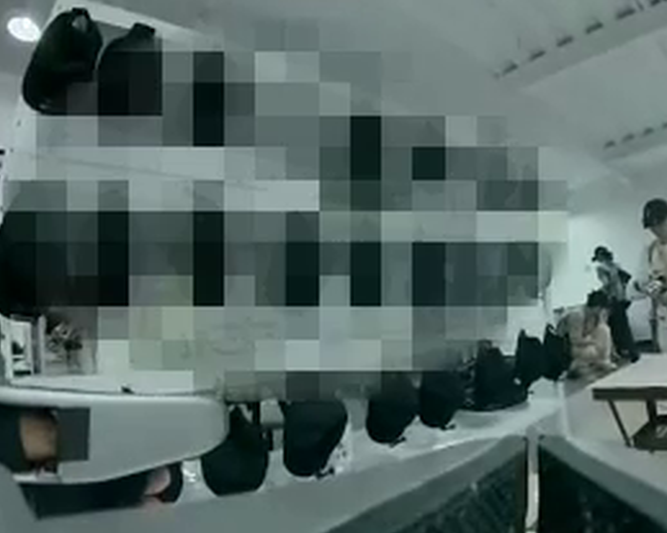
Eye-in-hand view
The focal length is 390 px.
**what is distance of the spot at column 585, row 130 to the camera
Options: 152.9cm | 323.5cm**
323.5cm

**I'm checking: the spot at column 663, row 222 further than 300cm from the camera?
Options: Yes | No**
No

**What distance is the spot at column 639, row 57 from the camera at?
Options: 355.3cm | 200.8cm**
200.8cm

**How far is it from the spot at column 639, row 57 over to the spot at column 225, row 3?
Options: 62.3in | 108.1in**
108.1in

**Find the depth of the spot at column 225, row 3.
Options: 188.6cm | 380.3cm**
188.6cm

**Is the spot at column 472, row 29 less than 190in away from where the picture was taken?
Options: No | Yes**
Yes

